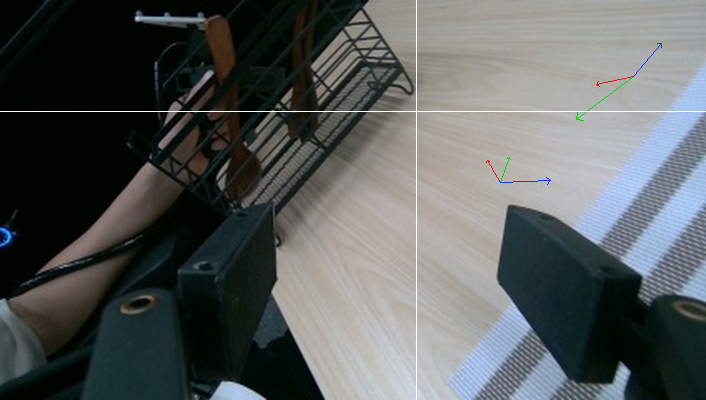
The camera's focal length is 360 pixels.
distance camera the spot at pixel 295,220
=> About 35.0 cm from the camera.
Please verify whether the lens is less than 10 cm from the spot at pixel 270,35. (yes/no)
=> no
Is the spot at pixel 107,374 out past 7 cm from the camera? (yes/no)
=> no
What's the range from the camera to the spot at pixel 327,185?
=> Roughly 34.9 cm.
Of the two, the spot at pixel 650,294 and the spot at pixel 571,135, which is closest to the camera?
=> That would be the spot at pixel 650,294.
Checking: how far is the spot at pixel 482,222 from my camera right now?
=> Around 21.7 cm.
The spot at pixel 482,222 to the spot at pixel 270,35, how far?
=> Somewhere around 19.8 cm.
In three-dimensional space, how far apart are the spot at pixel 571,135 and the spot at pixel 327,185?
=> My estimate is 20.7 cm.
